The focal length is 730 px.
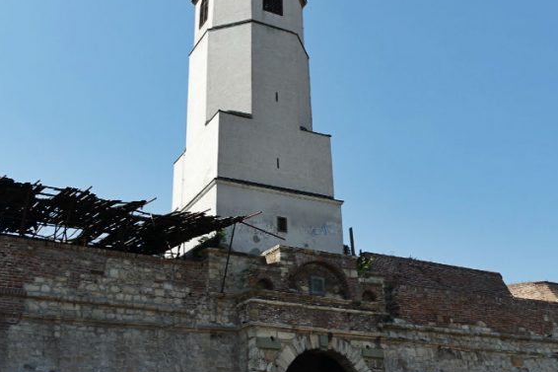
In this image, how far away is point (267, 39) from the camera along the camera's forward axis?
78.0 feet

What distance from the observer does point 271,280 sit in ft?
52.6

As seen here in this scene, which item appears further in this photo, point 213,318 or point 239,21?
point 239,21

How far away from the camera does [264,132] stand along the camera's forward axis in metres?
22.5

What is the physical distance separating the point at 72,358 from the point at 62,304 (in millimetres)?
1044

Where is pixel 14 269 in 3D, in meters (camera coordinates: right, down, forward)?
(-4.96, 1.56, 13.99)

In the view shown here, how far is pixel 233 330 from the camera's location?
15.6 metres

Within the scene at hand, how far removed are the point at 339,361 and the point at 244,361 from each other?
2396 millimetres

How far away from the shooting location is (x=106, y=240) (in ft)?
53.7

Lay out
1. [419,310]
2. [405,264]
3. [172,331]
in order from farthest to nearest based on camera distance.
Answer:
[405,264] > [419,310] > [172,331]

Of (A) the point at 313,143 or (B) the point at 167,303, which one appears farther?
(A) the point at 313,143

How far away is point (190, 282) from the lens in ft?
51.5

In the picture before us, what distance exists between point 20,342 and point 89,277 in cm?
180

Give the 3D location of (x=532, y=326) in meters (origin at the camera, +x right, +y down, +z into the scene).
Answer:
(7.16, 3.94, 20.37)

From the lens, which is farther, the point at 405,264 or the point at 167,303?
the point at 405,264

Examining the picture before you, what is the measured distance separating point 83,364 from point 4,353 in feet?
4.63

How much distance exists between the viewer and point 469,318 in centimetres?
1916

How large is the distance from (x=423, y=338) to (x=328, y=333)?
309 cm

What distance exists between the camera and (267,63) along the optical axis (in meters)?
23.5

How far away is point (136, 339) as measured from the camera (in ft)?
47.9

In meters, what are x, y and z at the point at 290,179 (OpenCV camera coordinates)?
(0.36, -0.22, 22.33)

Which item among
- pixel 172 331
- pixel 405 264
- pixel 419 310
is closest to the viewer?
pixel 172 331

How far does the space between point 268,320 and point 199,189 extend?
753 cm
